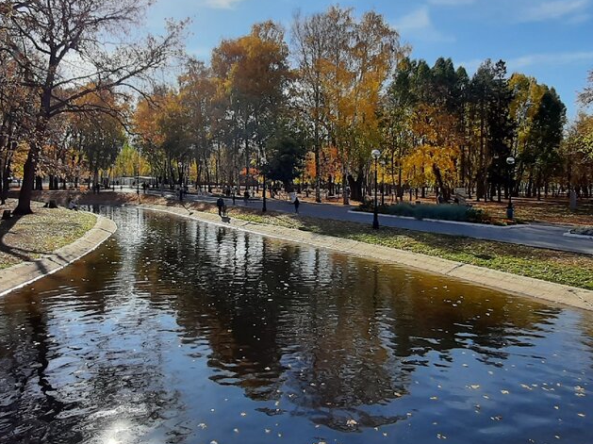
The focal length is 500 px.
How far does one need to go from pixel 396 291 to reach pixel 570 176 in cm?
6036

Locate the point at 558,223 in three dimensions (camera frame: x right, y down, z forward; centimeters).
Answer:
(1629, -5, 3318)

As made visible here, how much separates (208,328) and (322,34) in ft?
117

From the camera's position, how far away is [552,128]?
55831 mm

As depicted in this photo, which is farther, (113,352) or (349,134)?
(349,134)

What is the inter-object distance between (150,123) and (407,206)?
30.0 meters

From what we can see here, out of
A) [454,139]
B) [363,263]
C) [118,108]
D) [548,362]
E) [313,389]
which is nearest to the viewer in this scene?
[313,389]

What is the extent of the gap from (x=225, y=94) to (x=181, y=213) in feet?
54.0

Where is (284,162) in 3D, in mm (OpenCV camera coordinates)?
(-1582, -6909, 56532)

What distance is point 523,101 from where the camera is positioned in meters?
53.8

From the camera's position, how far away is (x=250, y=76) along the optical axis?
5089 centimetres

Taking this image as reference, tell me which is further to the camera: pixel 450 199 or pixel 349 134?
pixel 450 199

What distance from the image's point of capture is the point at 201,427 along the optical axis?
7160mm

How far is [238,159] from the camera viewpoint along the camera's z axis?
67.5m

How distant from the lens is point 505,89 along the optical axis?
1974 inches

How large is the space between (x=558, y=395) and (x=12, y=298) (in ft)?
43.1

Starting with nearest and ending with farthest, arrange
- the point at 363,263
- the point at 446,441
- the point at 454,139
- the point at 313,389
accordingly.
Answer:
the point at 446,441, the point at 313,389, the point at 363,263, the point at 454,139

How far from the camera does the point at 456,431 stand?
7399mm

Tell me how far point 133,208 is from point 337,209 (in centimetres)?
2040

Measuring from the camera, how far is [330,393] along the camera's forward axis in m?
8.46

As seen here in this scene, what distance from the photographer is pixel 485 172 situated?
52.8m

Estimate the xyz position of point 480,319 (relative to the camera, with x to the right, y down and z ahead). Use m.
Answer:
(4.55, 2.38, 13.29)

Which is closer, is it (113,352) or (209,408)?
(209,408)
